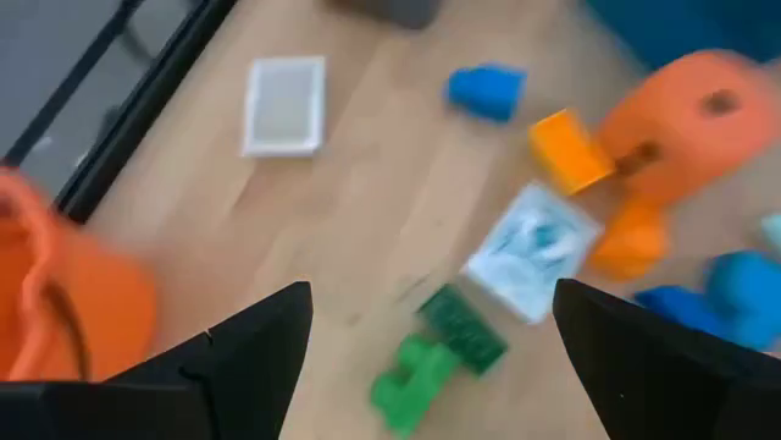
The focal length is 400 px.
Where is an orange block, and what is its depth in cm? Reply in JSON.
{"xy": [576, 160], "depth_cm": 31.3}
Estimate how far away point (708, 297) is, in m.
0.293
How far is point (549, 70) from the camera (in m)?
0.361
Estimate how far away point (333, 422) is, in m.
0.287
